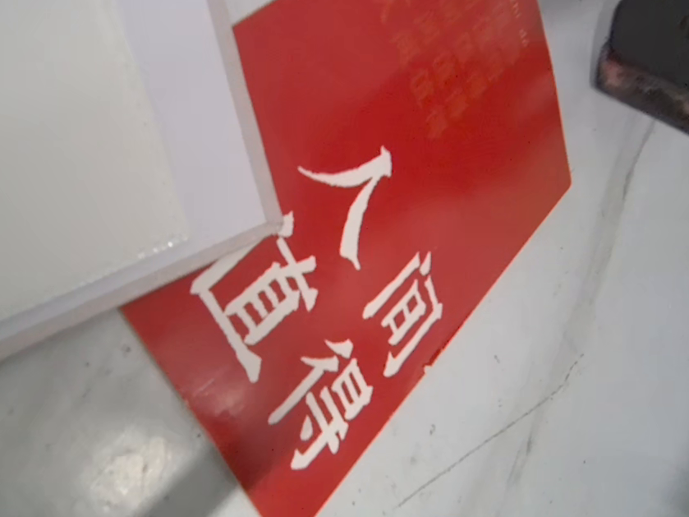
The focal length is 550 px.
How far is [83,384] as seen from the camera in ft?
0.281

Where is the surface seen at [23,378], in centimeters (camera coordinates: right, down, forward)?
(-5.0, 1.8, 7.9)

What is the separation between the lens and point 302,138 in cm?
11.4

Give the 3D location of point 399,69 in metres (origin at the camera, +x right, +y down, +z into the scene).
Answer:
(0.012, -0.041, 0.133)

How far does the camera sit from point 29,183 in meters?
0.075

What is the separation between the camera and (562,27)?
0.609 ft

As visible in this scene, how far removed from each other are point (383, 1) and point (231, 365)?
82mm

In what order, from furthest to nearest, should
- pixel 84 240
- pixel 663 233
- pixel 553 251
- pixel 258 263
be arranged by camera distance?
1. pixel 663 233
2. pixel 553 251
3. pixel 258 263
4. pixel 84 240

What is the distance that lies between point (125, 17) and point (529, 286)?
0.142m

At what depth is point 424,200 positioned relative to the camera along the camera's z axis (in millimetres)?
144

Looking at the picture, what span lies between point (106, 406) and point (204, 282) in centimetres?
2.7

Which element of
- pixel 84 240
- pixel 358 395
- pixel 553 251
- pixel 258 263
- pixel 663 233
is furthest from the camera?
pixel 663 233

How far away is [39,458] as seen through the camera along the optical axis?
8.1cm

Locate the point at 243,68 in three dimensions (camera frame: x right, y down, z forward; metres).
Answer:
(-0.019, -0.033, 0.102)

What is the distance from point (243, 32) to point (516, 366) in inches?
5.09

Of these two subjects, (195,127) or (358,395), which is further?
(358,395)

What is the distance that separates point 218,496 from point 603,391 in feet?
0.565

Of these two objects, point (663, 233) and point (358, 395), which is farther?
point (663, 233)

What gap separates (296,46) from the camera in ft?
0.364

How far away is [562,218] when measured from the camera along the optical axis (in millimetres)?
195

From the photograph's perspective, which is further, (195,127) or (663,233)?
(663,233)

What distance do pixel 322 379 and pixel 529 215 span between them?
90 mm

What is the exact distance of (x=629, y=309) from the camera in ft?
0.788
